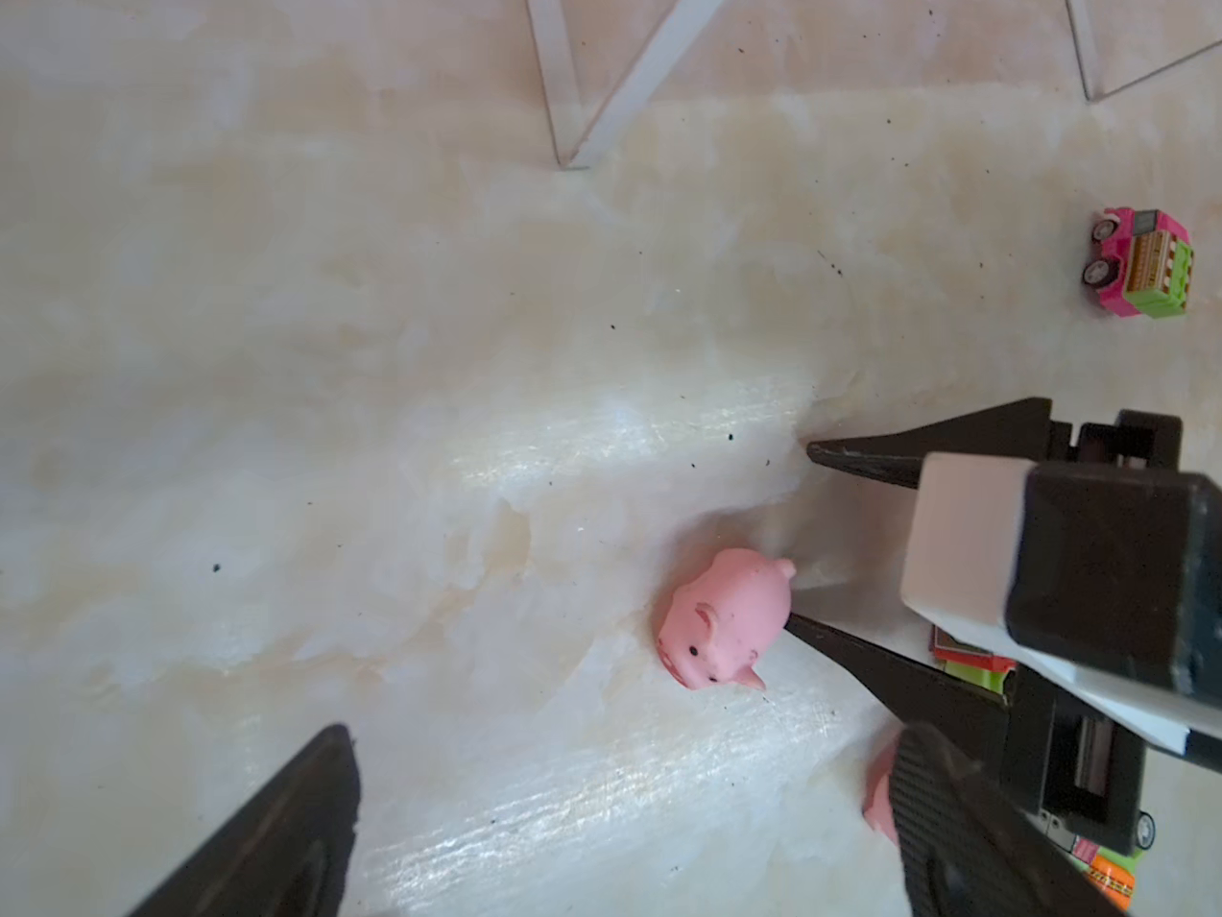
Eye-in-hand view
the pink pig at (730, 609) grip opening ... 3.5 centimetres
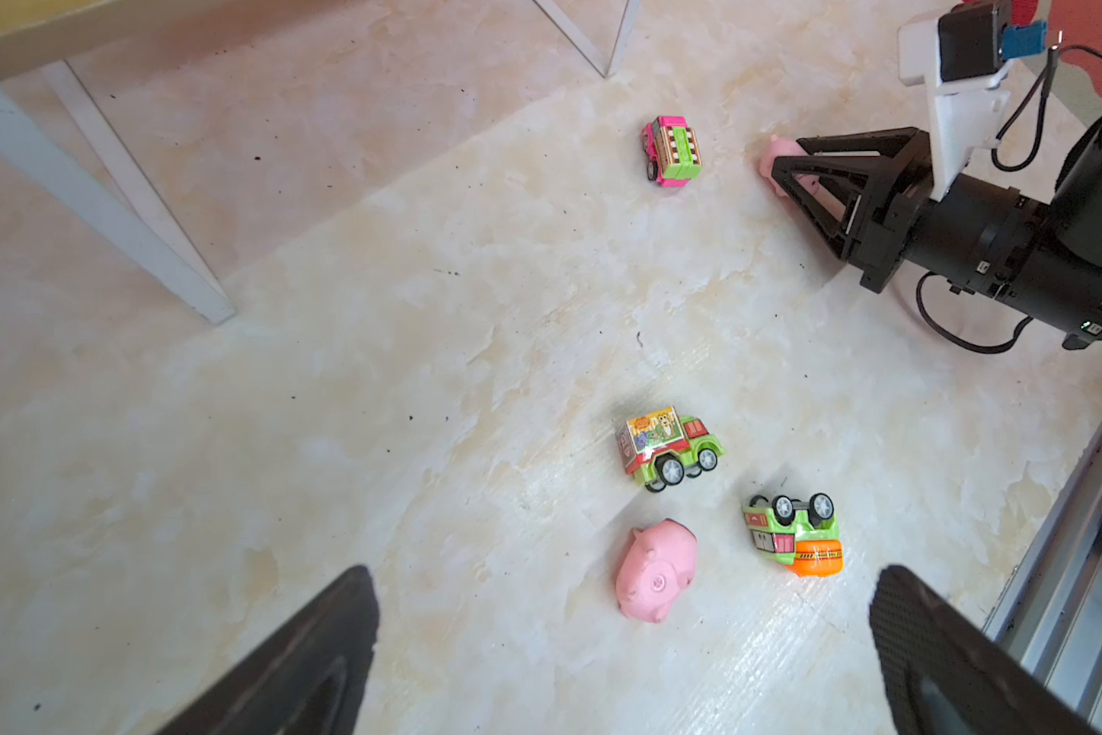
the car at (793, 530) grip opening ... 4.7 centimetres
